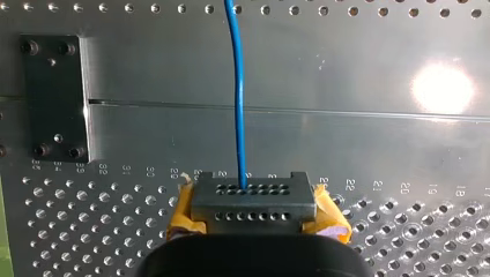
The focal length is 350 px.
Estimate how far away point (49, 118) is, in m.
0.28
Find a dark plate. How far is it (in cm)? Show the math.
Position in the image: (54, 97)
Edges: (49, 34), (62, 161)
Size in the image = √((62 − 49)² + (161 − 34)²) = 128 px
Real size ≈ 9.9 cm
Depth = focal length × real size ÷ size in the image = 350 × 9.9 ÷ 128 = 27.1 cm
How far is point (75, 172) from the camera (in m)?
0.29
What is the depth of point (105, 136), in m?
0.28
